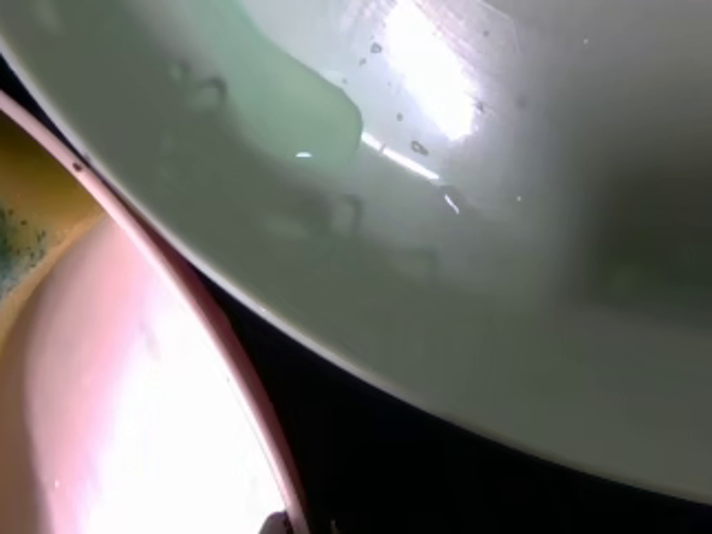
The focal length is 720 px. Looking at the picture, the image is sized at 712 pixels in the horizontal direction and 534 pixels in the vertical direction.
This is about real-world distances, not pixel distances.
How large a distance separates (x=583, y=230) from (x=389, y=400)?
0.032 metres

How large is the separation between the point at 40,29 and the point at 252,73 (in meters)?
0.024

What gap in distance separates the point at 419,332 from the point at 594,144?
28 mm

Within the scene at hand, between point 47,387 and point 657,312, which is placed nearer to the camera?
point 657,312

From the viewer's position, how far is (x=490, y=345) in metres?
0.082

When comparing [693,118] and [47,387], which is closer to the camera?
[693,118]

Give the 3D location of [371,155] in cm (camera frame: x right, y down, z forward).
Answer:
(0.2, -1.3, 8.7)

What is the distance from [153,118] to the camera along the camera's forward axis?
82 millimetres

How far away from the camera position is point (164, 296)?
0.095m

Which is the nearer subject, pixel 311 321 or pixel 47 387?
pixel 311 321

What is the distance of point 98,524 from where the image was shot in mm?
106

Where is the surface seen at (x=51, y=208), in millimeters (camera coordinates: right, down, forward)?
(-35, -7, 81)

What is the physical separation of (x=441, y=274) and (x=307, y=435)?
0.099 feet

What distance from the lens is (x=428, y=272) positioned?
8.5 centimetres

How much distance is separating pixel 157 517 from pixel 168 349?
2.7 centimetres

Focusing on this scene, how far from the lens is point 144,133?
0.267ft

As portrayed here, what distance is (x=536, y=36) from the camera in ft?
0.261

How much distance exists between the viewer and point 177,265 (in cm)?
8.9

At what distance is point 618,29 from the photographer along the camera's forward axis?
0.256ft

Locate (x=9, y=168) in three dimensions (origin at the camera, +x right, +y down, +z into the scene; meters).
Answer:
(-0.040, -0.011, 0.081)
